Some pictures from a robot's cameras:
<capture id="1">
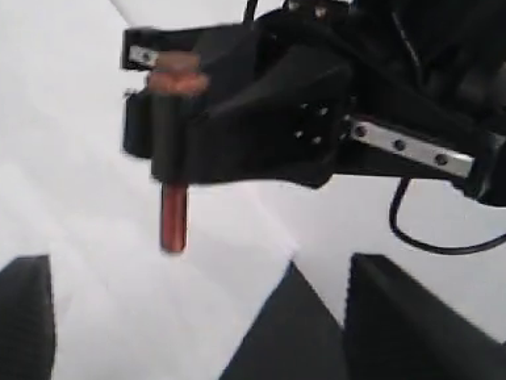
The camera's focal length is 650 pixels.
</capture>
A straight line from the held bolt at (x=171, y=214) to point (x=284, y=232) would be 0.655 meters long.
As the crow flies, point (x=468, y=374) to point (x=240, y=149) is 0.130 meters.
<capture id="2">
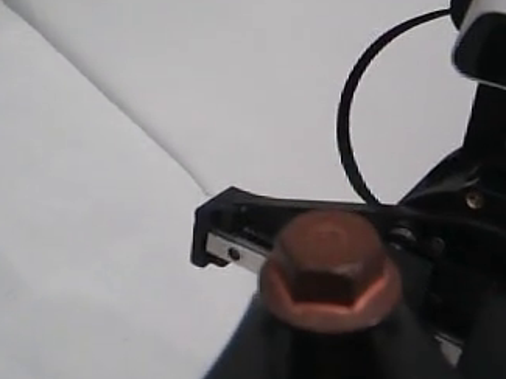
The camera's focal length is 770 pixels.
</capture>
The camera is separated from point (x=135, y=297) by 0.638 meters.
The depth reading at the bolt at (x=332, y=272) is 0.096 meters.
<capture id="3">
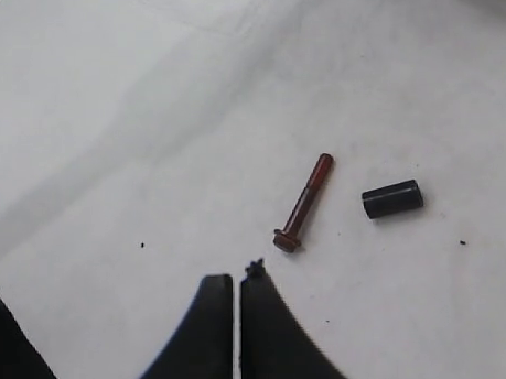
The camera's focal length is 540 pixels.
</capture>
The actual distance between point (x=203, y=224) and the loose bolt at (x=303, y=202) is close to 0.086 meters.
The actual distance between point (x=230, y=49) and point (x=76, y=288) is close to 0.246 meters.
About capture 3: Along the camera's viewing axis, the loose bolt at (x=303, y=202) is 0.384 meters out.
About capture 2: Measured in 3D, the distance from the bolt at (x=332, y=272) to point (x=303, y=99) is 0.689 meters.
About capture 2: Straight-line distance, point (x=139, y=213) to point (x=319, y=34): 0.245 meters.
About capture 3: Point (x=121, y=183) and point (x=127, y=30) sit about 0.181 meters from each other.
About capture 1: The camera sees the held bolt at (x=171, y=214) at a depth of 0.231 meters.
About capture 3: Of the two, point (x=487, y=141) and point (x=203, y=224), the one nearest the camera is point (x=487, y=141).
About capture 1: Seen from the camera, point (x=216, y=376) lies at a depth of 0.652 meters.
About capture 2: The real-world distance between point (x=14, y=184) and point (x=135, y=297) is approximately 0.136 meters.
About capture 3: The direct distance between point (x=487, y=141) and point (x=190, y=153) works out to 0.227 meters.
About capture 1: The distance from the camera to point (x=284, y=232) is 0.881 meters.
